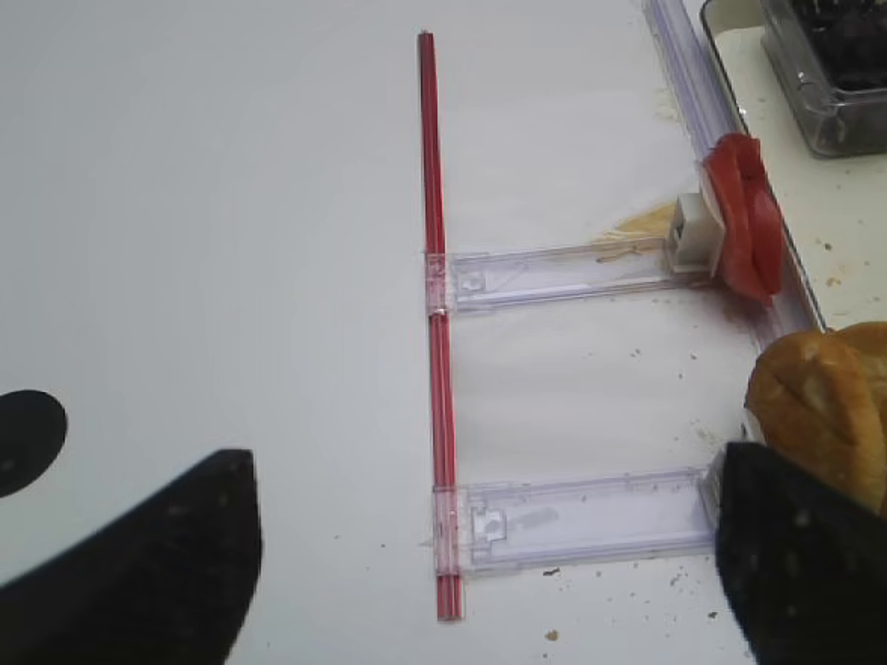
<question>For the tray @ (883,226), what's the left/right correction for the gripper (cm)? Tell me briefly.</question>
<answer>Probably 22 centimetres to the right.</answer>
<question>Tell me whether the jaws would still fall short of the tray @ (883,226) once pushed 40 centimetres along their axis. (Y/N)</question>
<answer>N</answer>
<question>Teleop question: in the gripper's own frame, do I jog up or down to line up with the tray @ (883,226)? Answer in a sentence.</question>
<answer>Move the gripper down.</answer>
